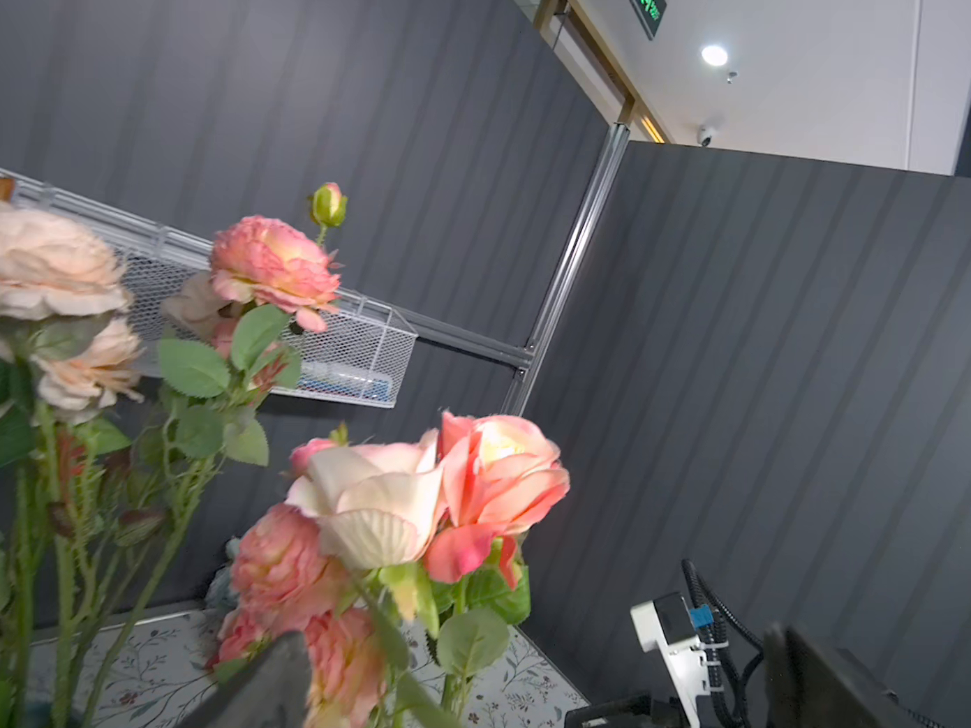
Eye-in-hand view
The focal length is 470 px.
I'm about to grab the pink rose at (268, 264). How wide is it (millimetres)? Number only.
52

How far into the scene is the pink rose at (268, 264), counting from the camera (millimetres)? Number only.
286

